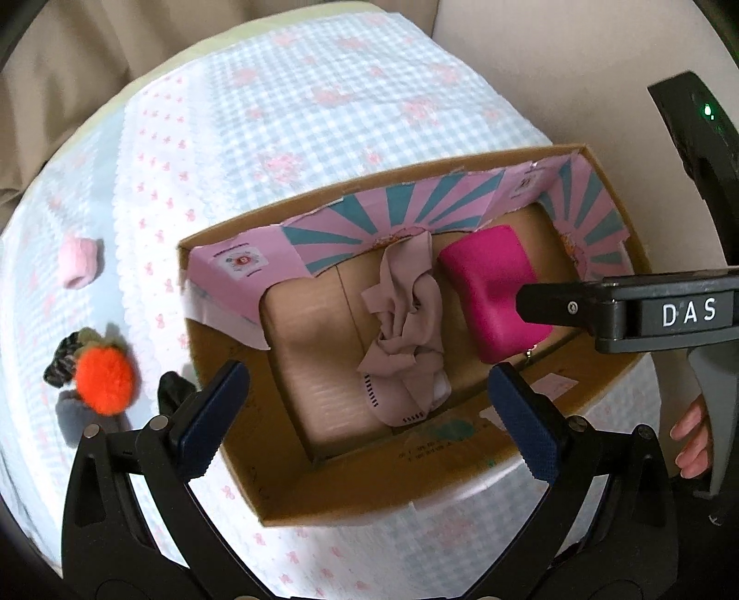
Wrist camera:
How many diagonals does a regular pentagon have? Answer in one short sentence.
A regular pentagon has five diagonals.

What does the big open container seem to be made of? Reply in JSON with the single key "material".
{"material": "cardboard"}

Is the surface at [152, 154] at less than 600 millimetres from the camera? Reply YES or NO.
YES

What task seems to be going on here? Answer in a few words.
Putting small items into a box

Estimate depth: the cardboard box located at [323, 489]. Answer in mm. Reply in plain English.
Estimated at 139 millimetres.

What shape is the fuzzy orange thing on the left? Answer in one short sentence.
It is round, like a pom-pom.

